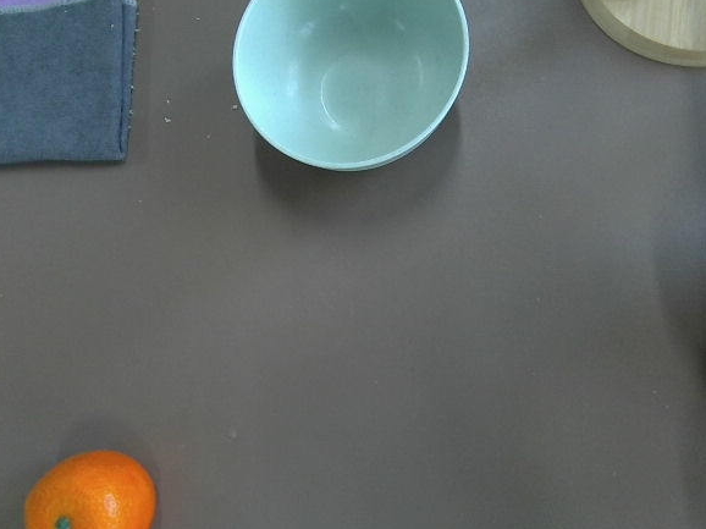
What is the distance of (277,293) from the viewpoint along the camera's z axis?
1.215 ft

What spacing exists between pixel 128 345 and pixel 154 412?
1.92 inches

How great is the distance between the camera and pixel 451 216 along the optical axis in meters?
0.355

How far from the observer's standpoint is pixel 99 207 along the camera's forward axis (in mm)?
399

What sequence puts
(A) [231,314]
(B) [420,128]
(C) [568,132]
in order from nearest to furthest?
1. (B) [420,128]
2. (C) [568,132]
3. (A) [231,314]

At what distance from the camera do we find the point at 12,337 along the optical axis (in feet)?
1.318

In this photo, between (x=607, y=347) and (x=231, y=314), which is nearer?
(x=607, y=347)

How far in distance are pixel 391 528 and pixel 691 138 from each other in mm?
297

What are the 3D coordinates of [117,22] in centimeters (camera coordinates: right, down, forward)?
(-16.3, -16.8, 39.4)

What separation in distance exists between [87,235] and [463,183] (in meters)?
0.261

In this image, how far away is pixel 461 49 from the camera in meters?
0.309

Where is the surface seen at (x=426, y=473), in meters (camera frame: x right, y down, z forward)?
(0.045, 0.127, 0.343)

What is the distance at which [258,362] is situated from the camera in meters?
0.368

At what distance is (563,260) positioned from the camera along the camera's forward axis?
1.119 feet

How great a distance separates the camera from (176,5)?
403 millimetres

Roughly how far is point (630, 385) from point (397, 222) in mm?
169

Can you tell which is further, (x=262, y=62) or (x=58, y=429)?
(x=58, y=429)

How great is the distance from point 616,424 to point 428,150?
0.656ft

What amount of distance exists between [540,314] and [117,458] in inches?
10.91

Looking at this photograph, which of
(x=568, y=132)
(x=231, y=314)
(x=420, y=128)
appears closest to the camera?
(x=420, y=128)

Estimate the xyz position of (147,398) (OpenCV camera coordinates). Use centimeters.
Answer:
(-13.8, 9.0, 38.0)

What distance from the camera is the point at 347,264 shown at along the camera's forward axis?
1.194 feet

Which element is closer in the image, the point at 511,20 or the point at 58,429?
the point at 511,20
